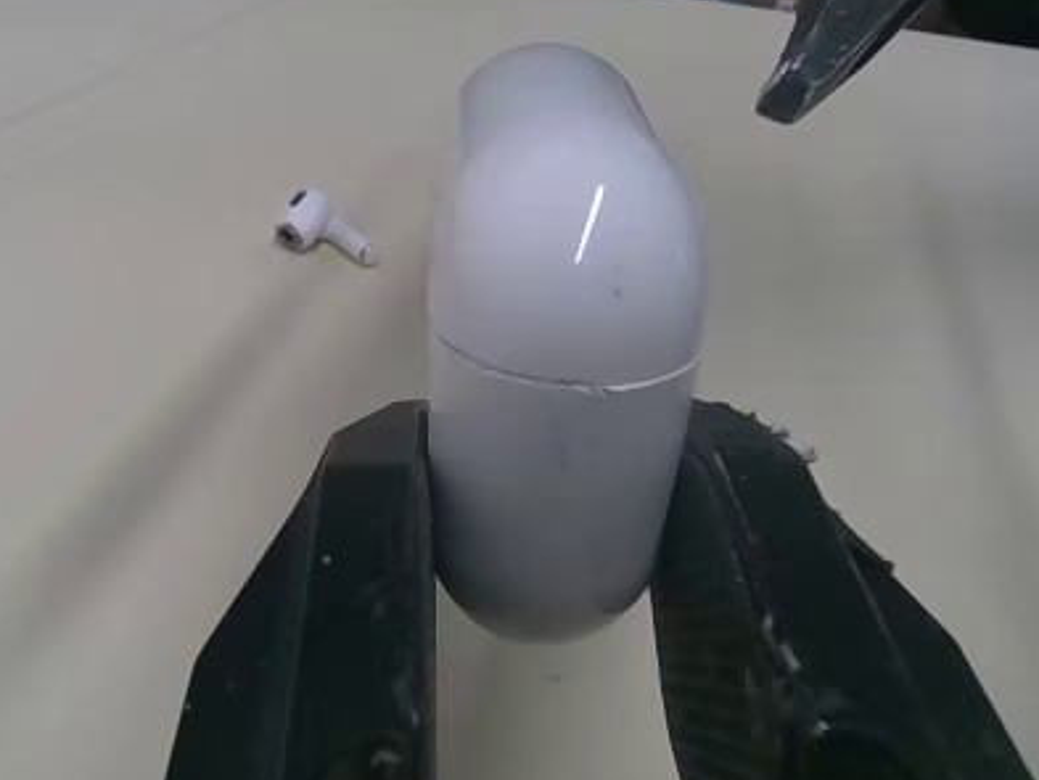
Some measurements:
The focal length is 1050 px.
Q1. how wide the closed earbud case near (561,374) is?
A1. 1.9 centimeters.

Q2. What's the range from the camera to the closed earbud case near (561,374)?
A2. 7.0 centimeters.

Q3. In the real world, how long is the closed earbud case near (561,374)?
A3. 5.0 centimeters.

